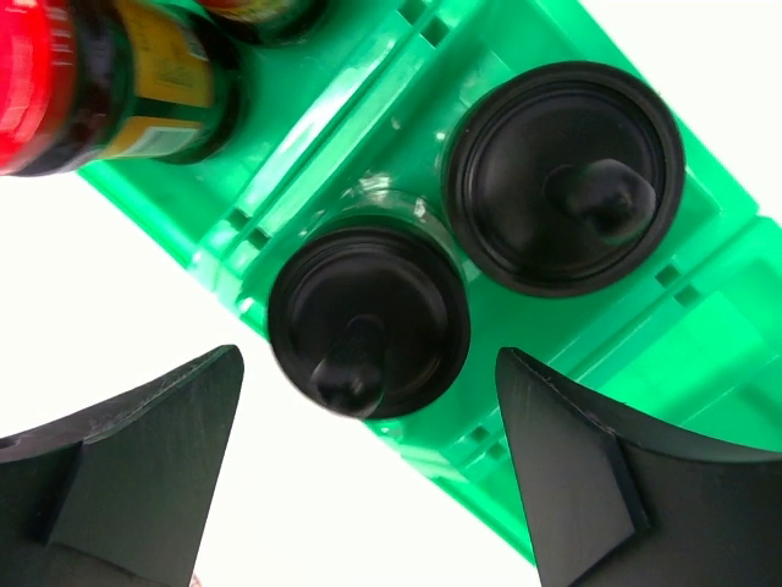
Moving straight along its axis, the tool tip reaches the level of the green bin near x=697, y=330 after 61mm.
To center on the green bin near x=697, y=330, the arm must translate right.
